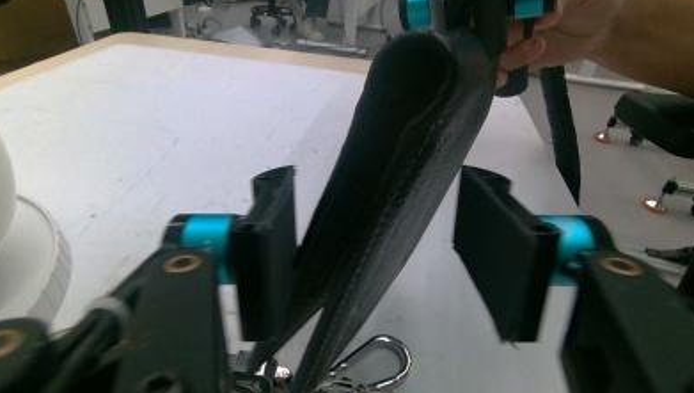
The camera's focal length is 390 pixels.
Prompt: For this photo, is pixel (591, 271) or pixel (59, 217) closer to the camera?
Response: pixel (591, 271)

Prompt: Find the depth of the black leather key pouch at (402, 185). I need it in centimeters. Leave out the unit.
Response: 8.2

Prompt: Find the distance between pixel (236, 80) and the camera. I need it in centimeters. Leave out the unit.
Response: 41.4

